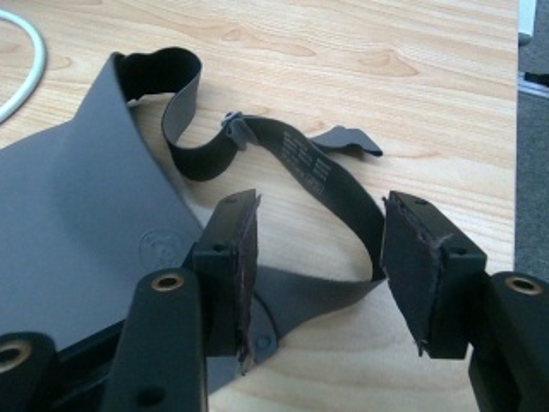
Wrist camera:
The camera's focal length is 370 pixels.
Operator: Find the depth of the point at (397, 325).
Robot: Approx. 15.8 centimeters
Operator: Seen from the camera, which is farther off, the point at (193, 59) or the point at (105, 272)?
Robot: The point at (193, 59)
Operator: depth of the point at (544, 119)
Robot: Approx. 101.4 centimeters
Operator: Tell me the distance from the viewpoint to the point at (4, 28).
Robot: Approx. 25.8 centimeters
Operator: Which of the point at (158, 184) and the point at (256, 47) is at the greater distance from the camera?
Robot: The point at (256, 47)
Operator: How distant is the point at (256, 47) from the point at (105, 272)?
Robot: Approx. 18.0 centimeters
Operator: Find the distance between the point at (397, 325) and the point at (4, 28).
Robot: Approx. 31.0 centimeters
